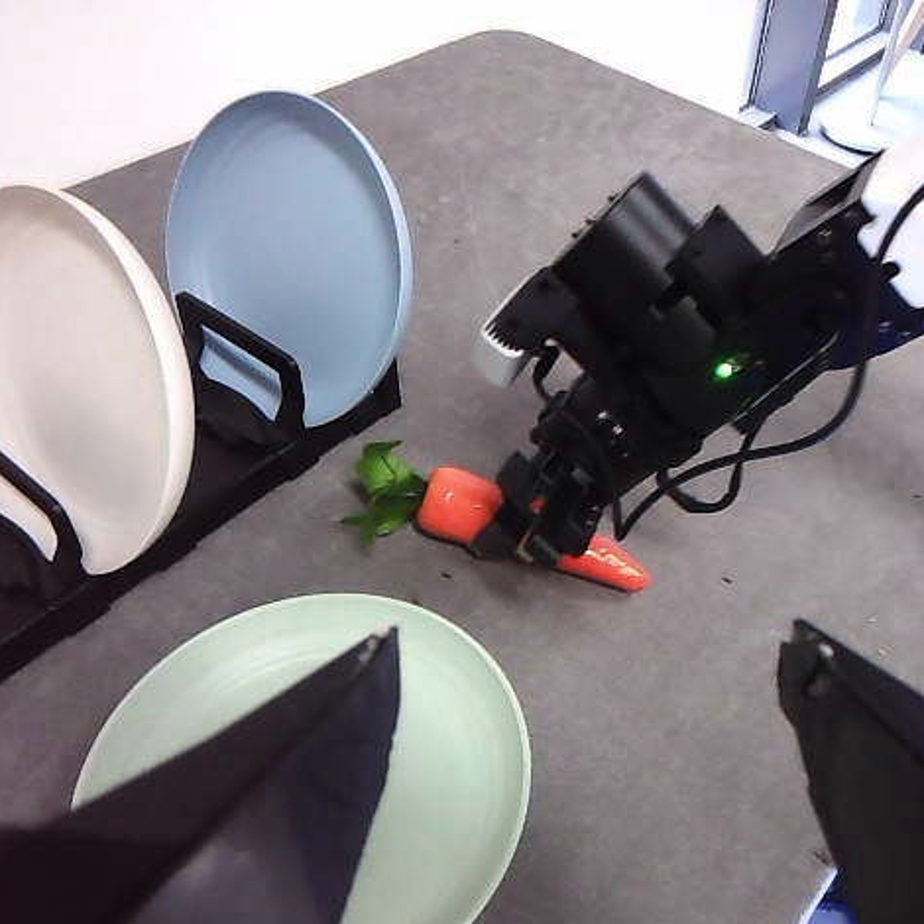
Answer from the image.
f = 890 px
Question: distance from fingertips to the green plate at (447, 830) in cm? Just the number.
Answer: 32.4

